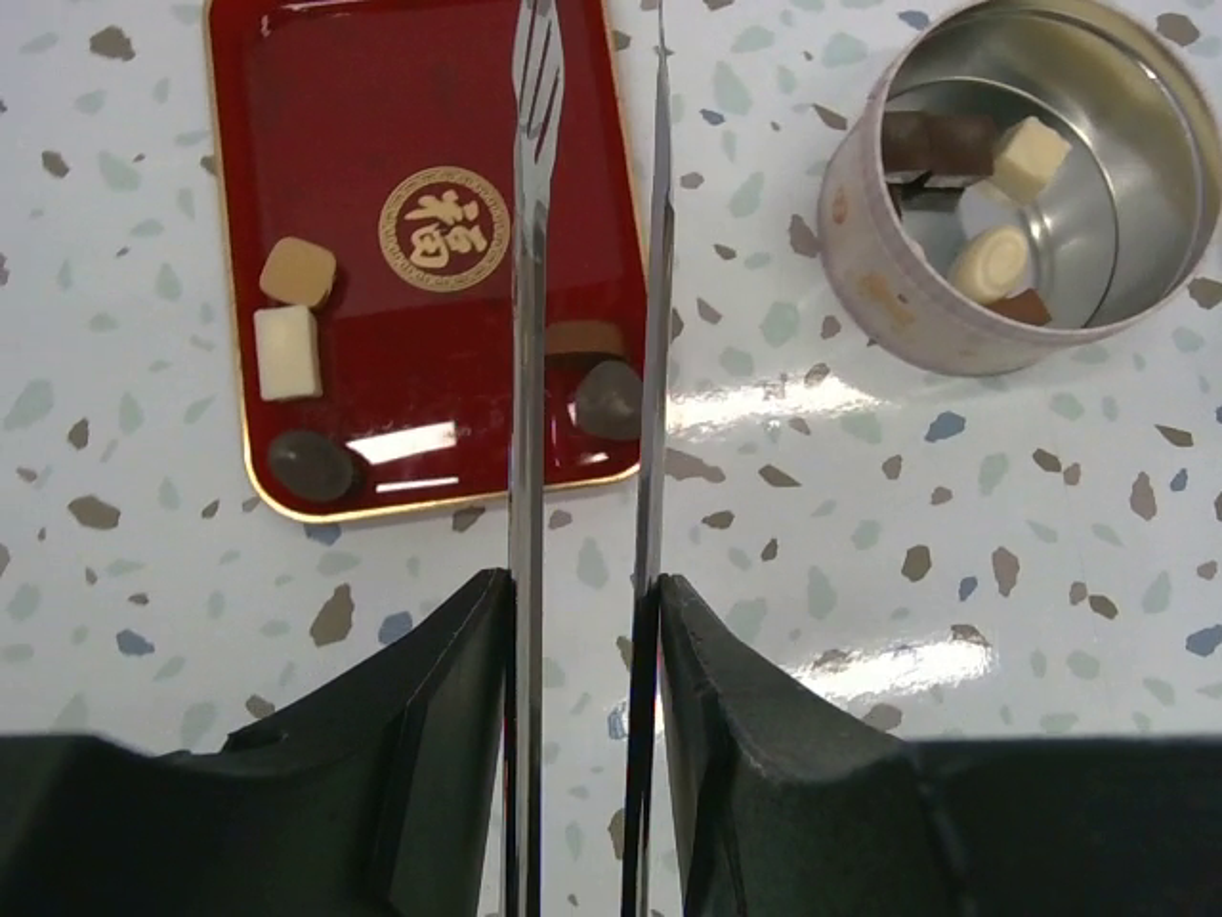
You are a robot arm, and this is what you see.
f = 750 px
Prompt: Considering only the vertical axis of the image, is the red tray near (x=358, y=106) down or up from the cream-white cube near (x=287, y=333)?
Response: up

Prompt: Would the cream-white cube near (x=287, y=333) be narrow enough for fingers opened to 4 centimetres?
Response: yes

